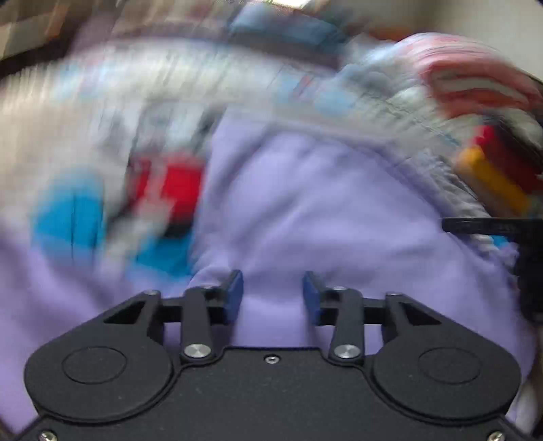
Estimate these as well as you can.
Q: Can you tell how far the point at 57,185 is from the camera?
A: 176 mm
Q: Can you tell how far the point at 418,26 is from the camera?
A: 1292 mm
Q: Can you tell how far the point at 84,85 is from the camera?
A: 379 mm
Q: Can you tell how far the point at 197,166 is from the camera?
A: 265 mm
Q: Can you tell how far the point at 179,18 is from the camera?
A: 861 mm
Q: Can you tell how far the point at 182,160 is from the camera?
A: 267 mm
